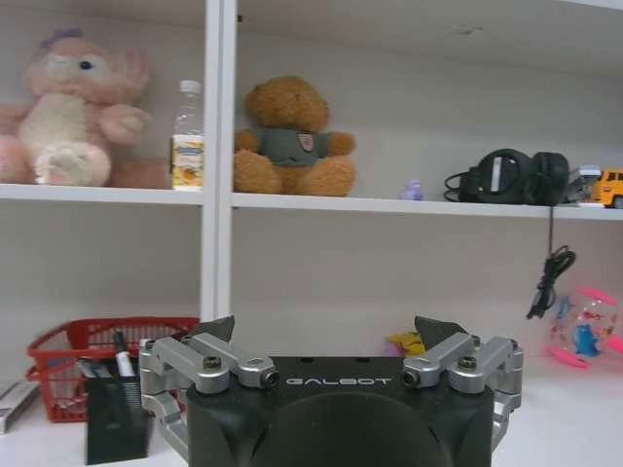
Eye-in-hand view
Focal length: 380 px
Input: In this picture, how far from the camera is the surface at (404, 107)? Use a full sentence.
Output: The surface at (404, 107) lies at roughly 0.807m from the camera.
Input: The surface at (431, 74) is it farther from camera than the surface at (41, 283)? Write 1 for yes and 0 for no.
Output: 1
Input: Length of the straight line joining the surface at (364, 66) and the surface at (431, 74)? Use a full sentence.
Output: The vector from the surface at (364, 66) to the surface at (431, 74) has a length of 0.151m.
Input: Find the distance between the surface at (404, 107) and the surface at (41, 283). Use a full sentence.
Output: The surface at (41, 283) lies at a distance from the surface at (404, 107) of about 0.789m.
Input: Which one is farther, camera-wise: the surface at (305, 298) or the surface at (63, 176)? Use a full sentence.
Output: Between the surface at (305, 298) and the surface at (63, 176), the one lying at greater depth is the surface at (305, 298).
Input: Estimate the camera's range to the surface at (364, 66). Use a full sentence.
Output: Relative to the camera, the surface at (364, 66) sits at a depth of 0.784m.
